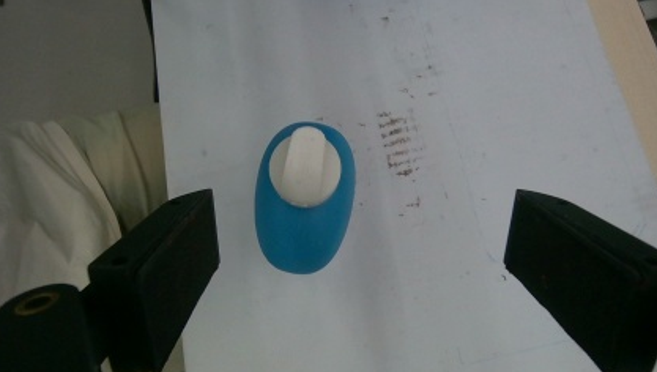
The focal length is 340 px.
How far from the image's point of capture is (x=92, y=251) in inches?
15.79

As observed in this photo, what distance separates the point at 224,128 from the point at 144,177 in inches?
7.58

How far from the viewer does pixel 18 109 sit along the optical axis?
3.354 ft

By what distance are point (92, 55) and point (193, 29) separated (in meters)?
0.95

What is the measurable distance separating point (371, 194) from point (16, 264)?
0.37 metres

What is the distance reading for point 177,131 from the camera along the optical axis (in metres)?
0.35

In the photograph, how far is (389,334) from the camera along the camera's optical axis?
12.49 inches

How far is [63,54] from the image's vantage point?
3.519ft

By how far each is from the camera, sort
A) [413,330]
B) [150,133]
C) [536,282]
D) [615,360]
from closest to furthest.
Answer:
1. [615,360]
2. [536,282]
3. [413,330]
4. [150,133]

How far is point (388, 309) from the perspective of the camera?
0.32 m

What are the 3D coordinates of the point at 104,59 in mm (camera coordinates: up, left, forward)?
(402, 709, 1074)

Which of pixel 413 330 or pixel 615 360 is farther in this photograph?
pixel 413 330

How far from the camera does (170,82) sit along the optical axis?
35.9 centimetres

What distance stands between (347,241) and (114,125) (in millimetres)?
360

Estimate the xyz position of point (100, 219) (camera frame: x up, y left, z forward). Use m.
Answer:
(-0.043, 0.287, 0.425)

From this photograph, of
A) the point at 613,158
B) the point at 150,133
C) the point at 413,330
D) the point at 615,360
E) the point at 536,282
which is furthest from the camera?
the point at 150,133

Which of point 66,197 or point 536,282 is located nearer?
point 536,282

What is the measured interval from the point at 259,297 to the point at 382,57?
28.1 cm

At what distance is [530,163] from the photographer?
1.179 ft

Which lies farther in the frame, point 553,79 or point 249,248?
point 553,79

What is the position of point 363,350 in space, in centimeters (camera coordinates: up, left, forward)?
(-15.2, -3.2, 31.3)

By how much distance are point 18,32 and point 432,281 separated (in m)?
1.45

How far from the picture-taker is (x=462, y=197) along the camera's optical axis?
1.142 feet
